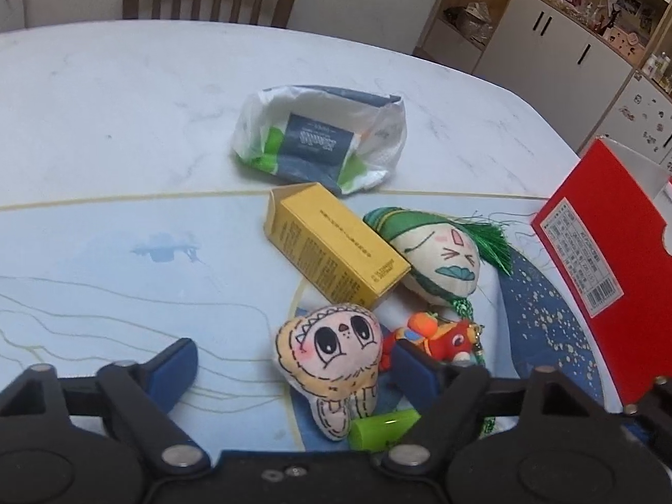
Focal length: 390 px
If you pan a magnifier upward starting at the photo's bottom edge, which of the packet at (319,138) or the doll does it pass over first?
the doll
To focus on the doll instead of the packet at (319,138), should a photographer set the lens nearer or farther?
nearer
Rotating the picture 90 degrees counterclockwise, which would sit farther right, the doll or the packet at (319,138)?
the doll
